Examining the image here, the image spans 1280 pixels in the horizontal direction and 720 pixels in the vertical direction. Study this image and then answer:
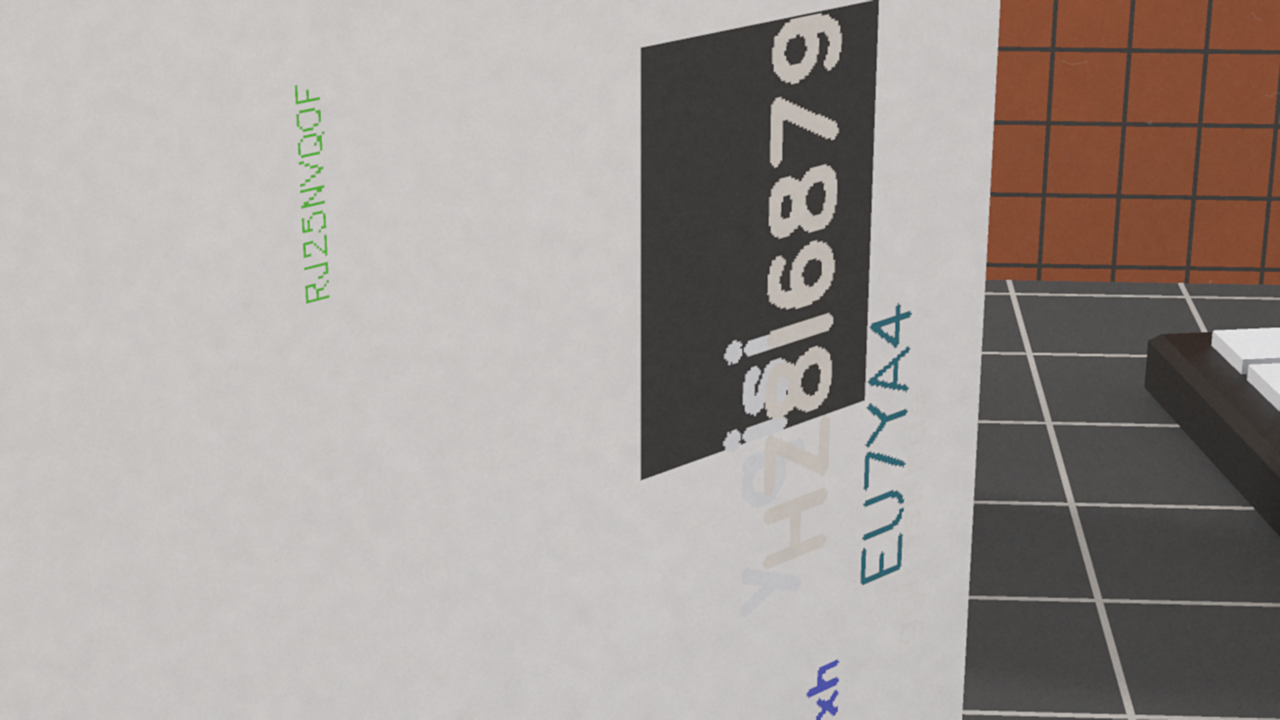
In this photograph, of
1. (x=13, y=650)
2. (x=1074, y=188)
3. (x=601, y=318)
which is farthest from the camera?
(x=1074, y=188)

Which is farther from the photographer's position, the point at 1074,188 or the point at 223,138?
the point at 1074,188

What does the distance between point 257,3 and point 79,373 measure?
26 mm

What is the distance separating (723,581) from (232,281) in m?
0.059

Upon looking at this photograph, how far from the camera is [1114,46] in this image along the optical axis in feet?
2.589

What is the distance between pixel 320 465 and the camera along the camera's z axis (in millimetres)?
167

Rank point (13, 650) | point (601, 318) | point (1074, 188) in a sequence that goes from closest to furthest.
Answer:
point (13, 650) → point (601, 318) → point (1074, 188)

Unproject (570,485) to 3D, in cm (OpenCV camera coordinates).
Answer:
(-0.5, 1.0, 18.4)

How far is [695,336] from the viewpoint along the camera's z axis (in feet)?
0.621

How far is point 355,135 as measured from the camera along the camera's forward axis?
161 millimetres

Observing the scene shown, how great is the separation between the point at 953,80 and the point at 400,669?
0.069m

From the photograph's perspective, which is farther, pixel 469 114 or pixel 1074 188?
pixel 1074 188

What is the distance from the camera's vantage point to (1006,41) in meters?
0.790

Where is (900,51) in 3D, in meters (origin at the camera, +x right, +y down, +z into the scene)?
(0.022, -0.026, 0.197)

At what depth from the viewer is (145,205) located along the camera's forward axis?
152 mm

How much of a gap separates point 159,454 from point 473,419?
27 millimetres

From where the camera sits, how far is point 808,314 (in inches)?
7.78

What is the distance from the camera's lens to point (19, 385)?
14.9cm

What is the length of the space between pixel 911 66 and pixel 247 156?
0.214 feet

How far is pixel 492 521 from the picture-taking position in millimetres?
179

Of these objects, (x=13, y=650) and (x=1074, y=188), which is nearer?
(x=13, y=650)

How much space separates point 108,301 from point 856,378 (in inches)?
2.93

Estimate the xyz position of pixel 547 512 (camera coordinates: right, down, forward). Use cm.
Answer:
(-0.7, 1.2, 18.3)
